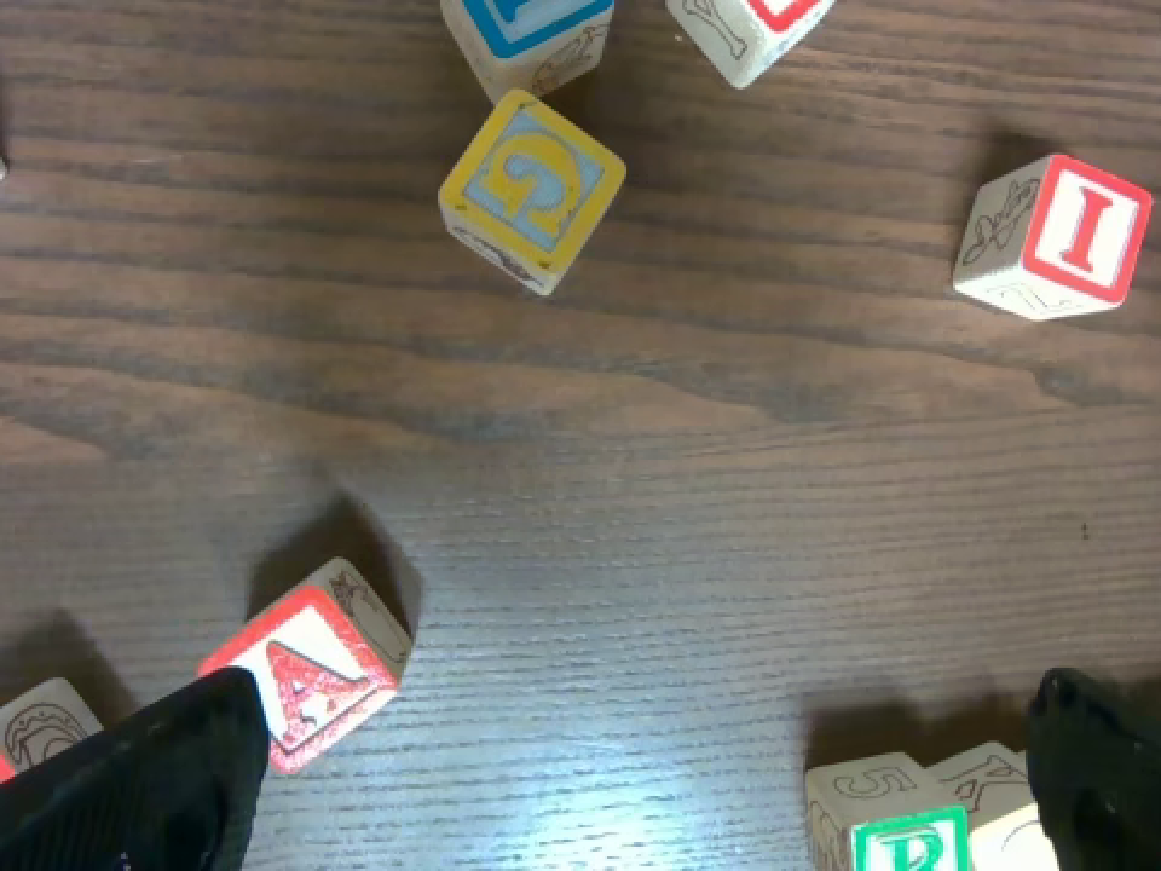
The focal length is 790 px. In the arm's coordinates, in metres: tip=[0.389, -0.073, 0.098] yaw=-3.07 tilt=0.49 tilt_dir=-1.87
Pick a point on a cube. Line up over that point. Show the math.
Cube: at (325, 649)
Where the gripper would land: (556, 568)
Gap right in the image ≈ -0.050 m
Gap up in the image ≈ -0.011 m
Image right, in the arm's axes = (cos(yaw), sin(yaw)) = (cos(-3.07), sin(-3.07)) = (-0.997, -0.072)
Image up, in the arm's axes = (-sin(yaw), cos(yaw)) = (0.072, -0.997)
Move = gap right × image right + gap up × image up = -0.050 × (-0.997, -0.072) + (-0.011) × (0.072, -0.997) = (0.049, 0.015) m
Goal = tip + move = (0.389, -0.073) + (0.049, 0.015) = (0.438, -0.058) m
Length of the move = √(0.049² + 0.015²) = 0.051 m
Lined up before moving (within 0.02 m)? 0.051 ≥ 0.02, so no
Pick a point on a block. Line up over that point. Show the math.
Block: at (533, 182)
Where the gripper would land: (556, 568)
Gap right in the image ≈ -0.008 m
Gap up in the image ≈ 0.087 m
Image right, in the arm's axes = (cos(yaw), sin(yaw)) = (cos(-3.07), sin(-3.07)) = (-0.997, -0.072)
Image up, in the arm's axes = (-sin(yaw), cos(yaw)) = (0.072, -0.997)
Move = gap right × image right + gap up × image up = -0.008 × (-0.997, -0.072) + 0.087 × (0.072, -0.997) = (0.014, -0.086) m
Goal = tip + move = (0.389, -0.073) + (0.014, -0.086) = (0.403, -0.159) m
Length of the move = √(0.014² + (-0.086)²) = 0.087 m
Lined up before moving (within 0.02 m)? 0.087 ≥ 0.02, so no
